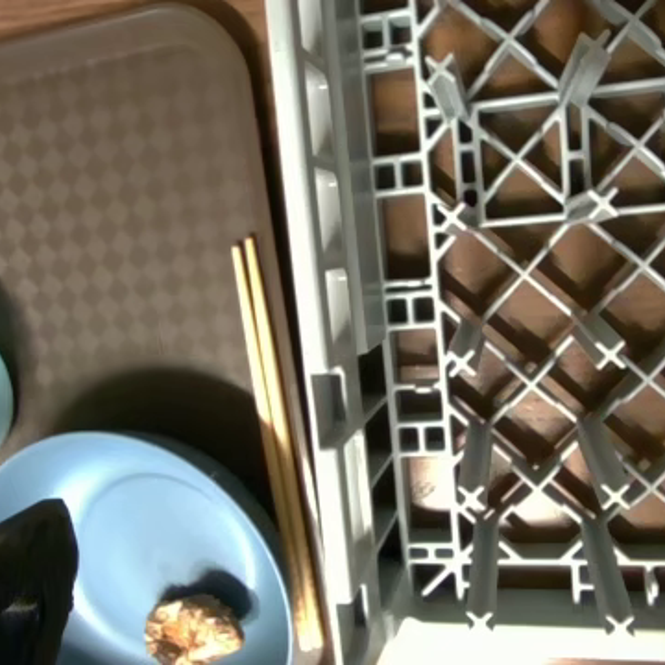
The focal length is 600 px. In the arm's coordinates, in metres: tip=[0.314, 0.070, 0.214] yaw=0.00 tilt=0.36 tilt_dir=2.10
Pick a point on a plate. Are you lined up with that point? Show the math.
Plate: at (174, 529)
Going straight down, the gripper lands at: (459, 376)
Error right in the picture ≈ -0.176 m
Error up in the picture ≈ -0.117 m
Picture right, in the arm's axes = (cos(yaw), sin(yaw)) = (cos(0.00), sin(0.00)) = (1.000, 0.000)
Picture up, in the arm's axes = (-sin(yaw), cos(yaw)) = (0.000, 1.000)
Move = error right × picture right + error up × picture up = -0.176 × (1.000, 0.000) + (-0.117) × (0.000, 1.000) = (-0.176, -0.117) m
Goal = tip + move = (0.314, 0.070) + (-0.176, -0.117) = (0.138, -0.047) m
Distance to move = √((-0.176)² + (-0.117)²) = 0.211 m
Lined up (within 0.02 m)? 0.211 ≥ 0.02, so no
